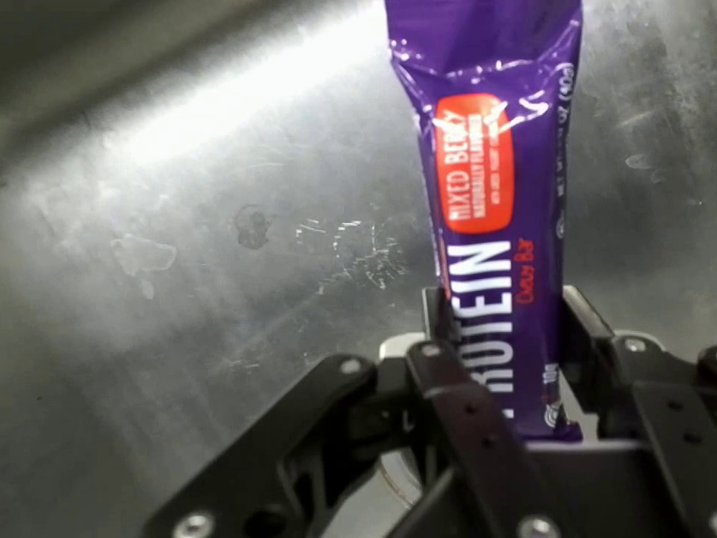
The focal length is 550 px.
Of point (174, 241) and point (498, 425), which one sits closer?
point (498, 425)

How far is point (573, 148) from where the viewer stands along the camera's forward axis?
0.825ft

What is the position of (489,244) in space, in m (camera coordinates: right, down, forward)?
(0.034, -0.006, 0.140)

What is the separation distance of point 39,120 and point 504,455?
29.7 cm

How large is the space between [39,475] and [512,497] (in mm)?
275

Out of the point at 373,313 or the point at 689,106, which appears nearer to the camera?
the point at 689,106

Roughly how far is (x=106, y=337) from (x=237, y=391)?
0.263 feet

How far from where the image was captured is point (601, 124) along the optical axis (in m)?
0.246

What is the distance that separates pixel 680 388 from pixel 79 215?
304 mm

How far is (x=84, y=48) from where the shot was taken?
0.270 m

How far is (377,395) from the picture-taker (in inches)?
4.68

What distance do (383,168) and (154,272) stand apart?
0.142 m

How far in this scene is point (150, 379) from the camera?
13.14 inches

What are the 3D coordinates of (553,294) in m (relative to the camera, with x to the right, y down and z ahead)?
(0.053, 0.007, 0.145)

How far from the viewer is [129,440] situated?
0.331 m

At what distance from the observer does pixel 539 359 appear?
0.150m

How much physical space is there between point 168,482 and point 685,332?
30.5 cm

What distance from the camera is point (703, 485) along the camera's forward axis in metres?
0.074

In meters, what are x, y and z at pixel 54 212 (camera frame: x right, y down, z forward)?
(-0.164, -0.031, 0.310)

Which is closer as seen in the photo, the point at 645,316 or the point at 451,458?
the point at 451,458

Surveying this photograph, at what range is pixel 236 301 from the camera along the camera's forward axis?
0.312 meters

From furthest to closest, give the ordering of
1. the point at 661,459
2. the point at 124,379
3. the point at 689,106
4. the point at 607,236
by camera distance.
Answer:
the point at 124,379 > the point at 607,236 > the point at 689,106 > the point at 661,459

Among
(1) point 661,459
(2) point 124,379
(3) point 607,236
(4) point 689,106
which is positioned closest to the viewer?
(1) point 661,459
